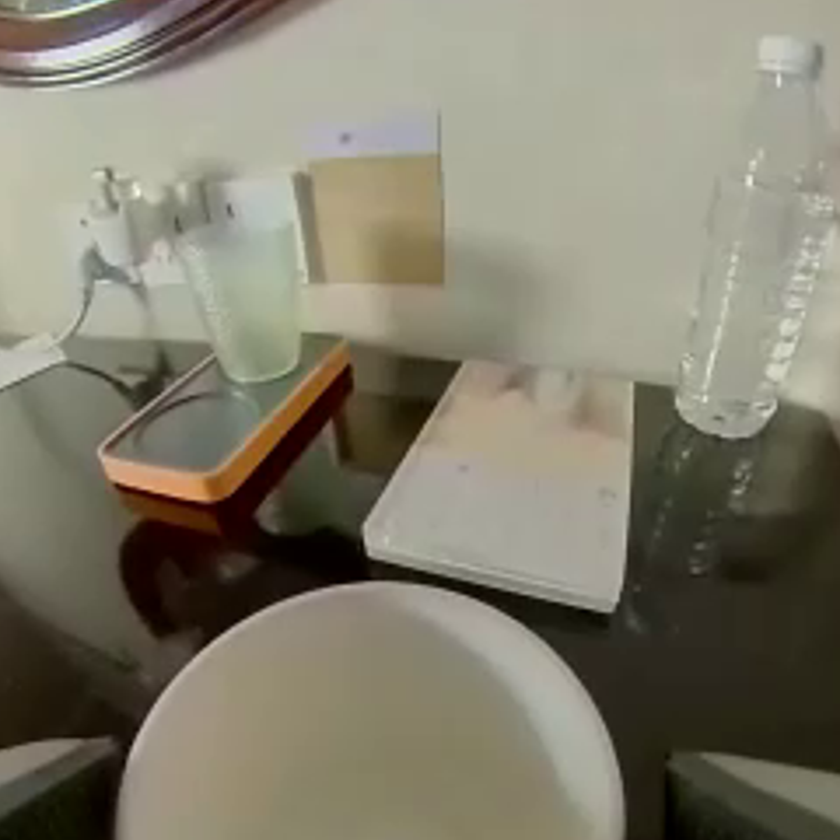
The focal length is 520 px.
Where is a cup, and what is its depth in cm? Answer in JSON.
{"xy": [239, 271], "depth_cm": 29.6}
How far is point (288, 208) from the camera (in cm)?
36.7
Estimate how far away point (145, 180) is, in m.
0.394
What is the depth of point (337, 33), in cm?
28.3
